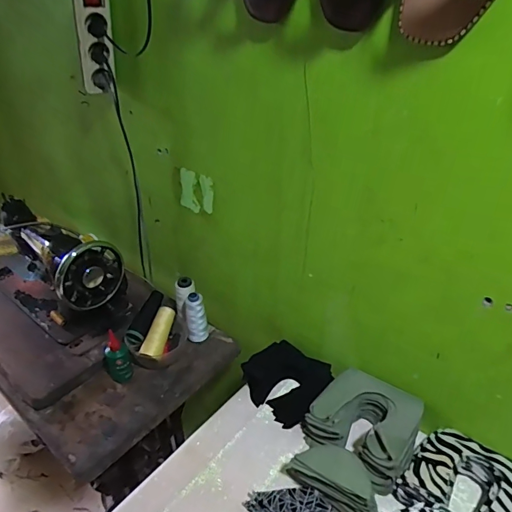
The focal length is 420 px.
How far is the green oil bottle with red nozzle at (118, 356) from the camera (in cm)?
79.1
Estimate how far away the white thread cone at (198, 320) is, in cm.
85.8
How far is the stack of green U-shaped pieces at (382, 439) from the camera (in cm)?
67.7
